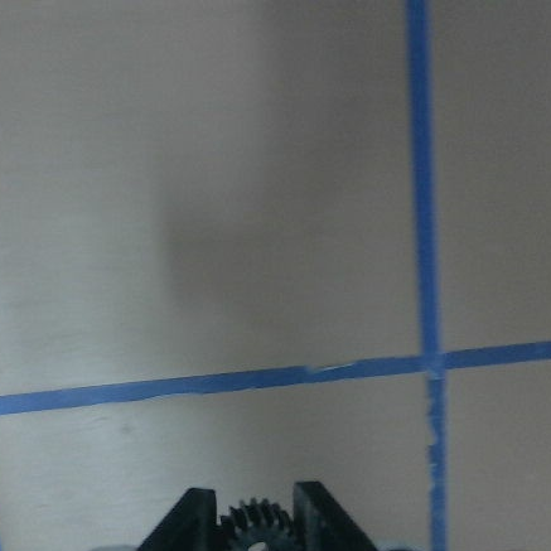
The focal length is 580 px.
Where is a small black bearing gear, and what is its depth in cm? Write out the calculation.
Position in the image: (266, 530)
Opposite edges: (222, 546), (301, 550)
Size in pixels = sqrt((301 - 222)**2 + (550 - 546)**2) = 79 px
True size ~ 1.7 cm
Depth = focal length * true size / size in pixels = 580 * 1.7 / 79 = 12.5 cm
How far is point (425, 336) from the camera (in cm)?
29.6
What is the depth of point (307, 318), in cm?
29.1
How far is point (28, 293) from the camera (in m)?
0.280
